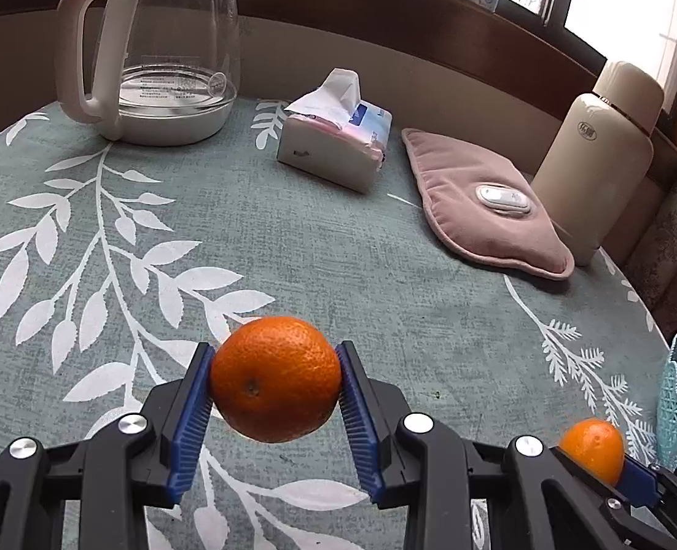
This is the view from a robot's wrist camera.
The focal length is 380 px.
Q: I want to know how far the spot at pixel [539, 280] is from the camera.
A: Its depth is about 32.2 cm.
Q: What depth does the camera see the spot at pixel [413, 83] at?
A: I'd say 50.7 cm.
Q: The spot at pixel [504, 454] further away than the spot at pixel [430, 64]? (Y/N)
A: N
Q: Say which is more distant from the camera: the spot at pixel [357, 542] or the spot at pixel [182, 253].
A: The spot at pixel [182, 253] is further.
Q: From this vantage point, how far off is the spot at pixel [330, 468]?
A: Close to 15.7 cm.
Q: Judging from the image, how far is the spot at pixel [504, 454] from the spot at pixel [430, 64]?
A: That's roughly 55.1 cm.
